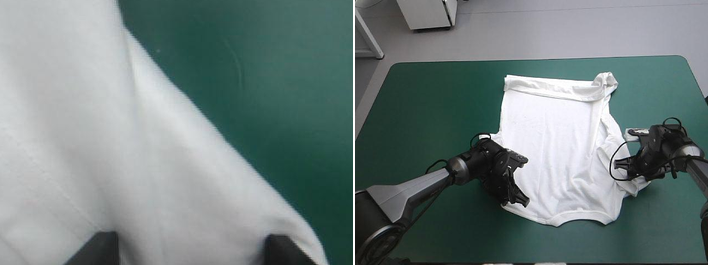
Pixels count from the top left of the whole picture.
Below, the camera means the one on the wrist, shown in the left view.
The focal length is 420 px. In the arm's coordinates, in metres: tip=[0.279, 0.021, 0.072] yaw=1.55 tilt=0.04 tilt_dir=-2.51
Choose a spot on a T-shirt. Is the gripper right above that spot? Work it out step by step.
T-shirt: at (44, 95)
Going straight down, the gripper lands at: (192, 263)
Offset right in the image: about -0.037 m
Offset up in the image: about 0.048 m
Image right, in the arm's axes = (cos(yaw), sin(yaw)) = (cos(1.55), sin(1.55)) = (0.021, 1.000)
Image up, in the arm's axes = (-sin(yaw), cos(yaw)) = (-1.000, 0.021)
Move = offset right * image right + offset up * image up = -0.037 * (0.021, 1.000) + 0.048 * (-1.000, 0.021) = (-0.049, -0.036) m
Target = tip + move = (0.279, 0.021) + (-0.049, -0.036) = (0.230, -0.015) m
Length of the move = sqrt((-0.049)^2 + (-0.036)^2) = 0.061 m
Lined up (within 0.02 m)? 0.061 >= 0.02, so no
